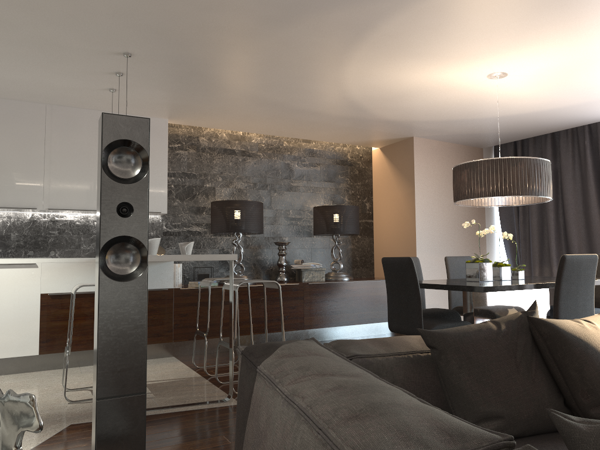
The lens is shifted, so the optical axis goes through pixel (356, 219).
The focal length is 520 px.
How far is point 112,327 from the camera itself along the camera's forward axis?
3.43ft

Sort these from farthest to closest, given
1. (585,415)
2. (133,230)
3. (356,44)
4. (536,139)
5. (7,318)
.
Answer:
(536,139)
(7,318)
(356,44)
(585,415)
(133,230)

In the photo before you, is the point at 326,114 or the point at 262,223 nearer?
the point at 326,114

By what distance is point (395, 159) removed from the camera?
6.92 m

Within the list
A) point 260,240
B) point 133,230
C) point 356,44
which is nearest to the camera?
point 133,230

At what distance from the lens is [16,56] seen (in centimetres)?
385

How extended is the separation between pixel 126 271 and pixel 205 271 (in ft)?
16.9

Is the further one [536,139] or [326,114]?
[536,139]

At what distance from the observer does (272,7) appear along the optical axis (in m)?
3.16

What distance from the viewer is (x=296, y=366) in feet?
4.31

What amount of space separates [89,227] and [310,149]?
2.84 m

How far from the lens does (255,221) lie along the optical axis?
5787 millimetres

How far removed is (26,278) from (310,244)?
323 cm

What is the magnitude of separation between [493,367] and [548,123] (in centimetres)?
511

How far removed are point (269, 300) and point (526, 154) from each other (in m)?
4.03

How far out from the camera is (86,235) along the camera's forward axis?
17.7 ft

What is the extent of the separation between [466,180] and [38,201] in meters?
4.01

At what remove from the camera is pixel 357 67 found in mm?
4177

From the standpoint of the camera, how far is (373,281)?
253 inches

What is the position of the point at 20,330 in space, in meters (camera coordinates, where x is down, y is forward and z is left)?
(0.96, 4.48, 2.93)

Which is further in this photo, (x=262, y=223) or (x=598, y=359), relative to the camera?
(x=262, y=223)

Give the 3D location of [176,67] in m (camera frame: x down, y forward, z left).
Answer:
(-1.22, 4.10, 1.44)

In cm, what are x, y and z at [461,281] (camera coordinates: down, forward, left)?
(50, 416, -84)
